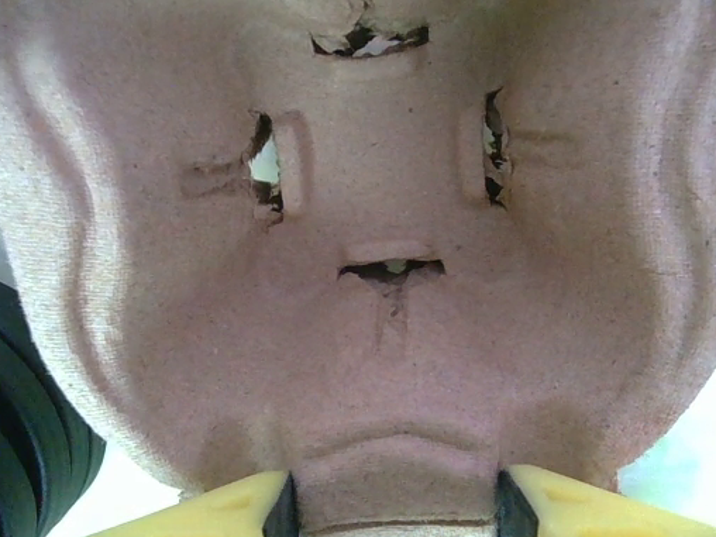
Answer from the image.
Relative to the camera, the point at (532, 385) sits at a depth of 0.089 metres.
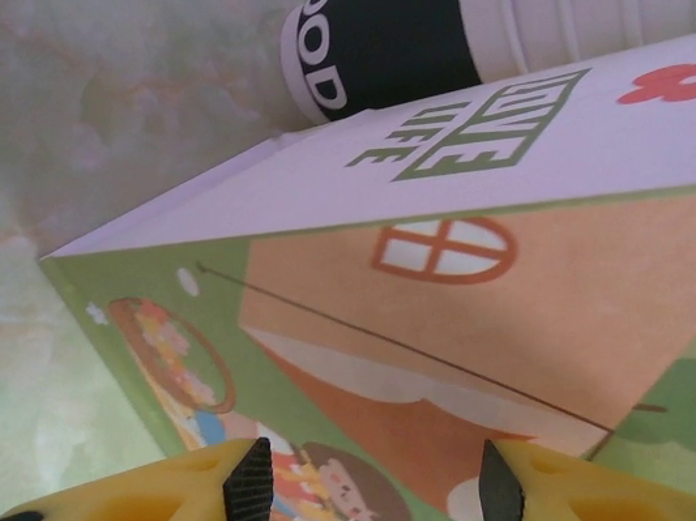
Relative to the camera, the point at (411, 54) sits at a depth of 0.190 metres.
